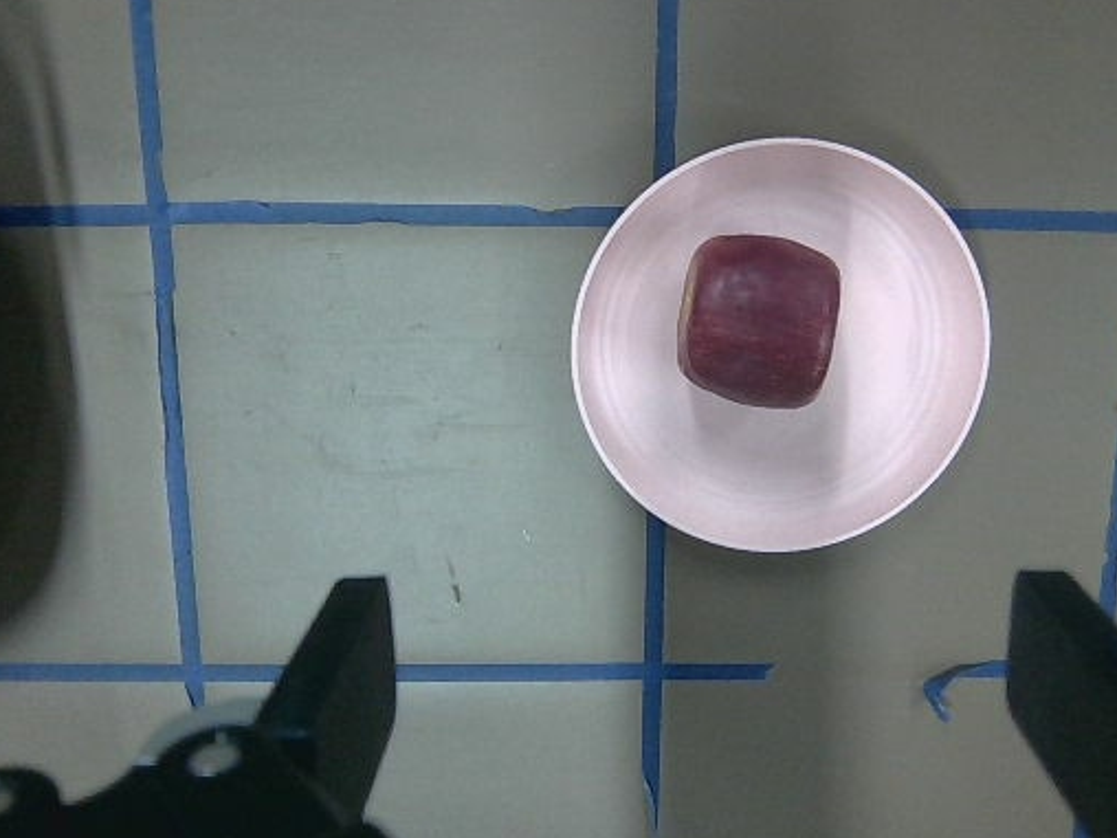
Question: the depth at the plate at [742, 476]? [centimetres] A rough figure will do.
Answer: around 51 cm

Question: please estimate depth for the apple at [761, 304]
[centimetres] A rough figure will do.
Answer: around 42 cm

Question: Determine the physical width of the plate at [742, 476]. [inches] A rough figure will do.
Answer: around 8 in

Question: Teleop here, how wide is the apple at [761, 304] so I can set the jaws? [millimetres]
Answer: around 63 mm

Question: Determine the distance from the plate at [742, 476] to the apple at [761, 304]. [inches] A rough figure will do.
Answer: around 5 in

